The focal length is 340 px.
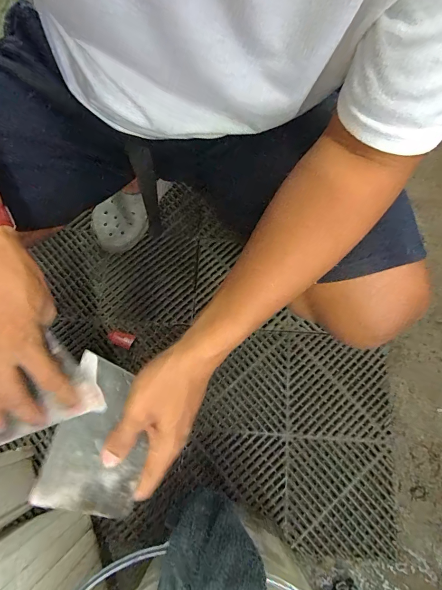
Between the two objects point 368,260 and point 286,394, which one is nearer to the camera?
point 368,260

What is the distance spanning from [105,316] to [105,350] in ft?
0.235

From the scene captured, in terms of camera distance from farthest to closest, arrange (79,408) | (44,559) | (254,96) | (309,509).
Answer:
(309,509) → (44,559) → (79,408) → (254,96)

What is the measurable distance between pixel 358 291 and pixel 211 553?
0.298m

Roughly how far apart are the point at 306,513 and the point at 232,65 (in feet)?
2.277

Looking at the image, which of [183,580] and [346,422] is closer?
[183,580]

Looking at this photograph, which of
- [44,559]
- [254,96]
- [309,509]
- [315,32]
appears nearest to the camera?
[315,32]

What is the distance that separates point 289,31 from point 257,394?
583 mm

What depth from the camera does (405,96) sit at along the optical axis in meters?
0.233

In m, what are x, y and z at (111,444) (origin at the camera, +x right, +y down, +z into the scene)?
(-0.102, 0.139, 0.318)

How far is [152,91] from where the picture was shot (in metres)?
0.320

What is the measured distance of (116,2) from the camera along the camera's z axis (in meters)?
0.237

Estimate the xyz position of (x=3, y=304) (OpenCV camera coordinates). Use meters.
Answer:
(-0.188, 0.008, 0.294)

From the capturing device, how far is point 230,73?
28.5 cm

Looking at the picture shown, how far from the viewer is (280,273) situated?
0.300 meters

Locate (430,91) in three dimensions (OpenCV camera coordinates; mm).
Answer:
(137, -134, 226)

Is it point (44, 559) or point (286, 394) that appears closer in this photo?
point (44, 559)

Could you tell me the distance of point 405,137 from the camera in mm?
260

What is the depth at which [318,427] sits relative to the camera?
656mm

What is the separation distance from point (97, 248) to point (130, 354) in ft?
0.816

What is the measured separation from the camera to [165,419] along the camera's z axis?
303mm

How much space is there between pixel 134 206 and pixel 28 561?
570 mm

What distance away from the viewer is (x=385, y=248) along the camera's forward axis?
33.8 centimetres
